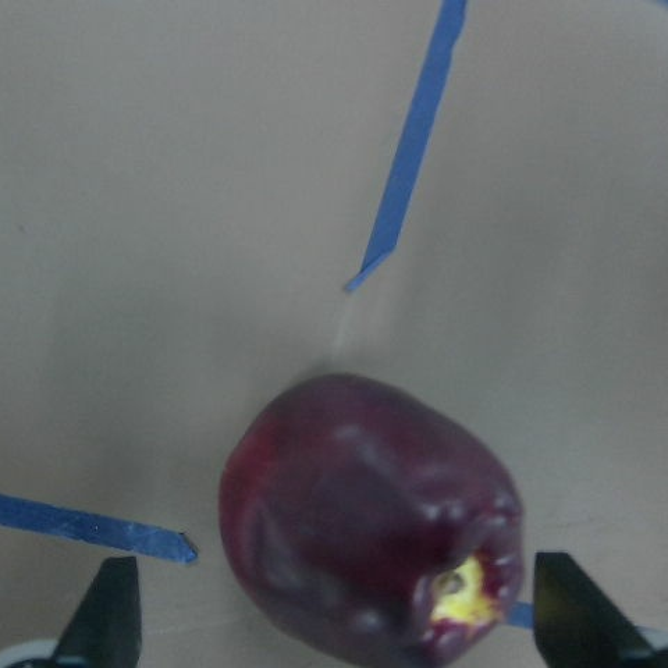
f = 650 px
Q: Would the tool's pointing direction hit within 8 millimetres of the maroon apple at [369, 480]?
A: Nope.
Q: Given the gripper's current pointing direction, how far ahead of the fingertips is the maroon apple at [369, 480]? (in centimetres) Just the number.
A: 3
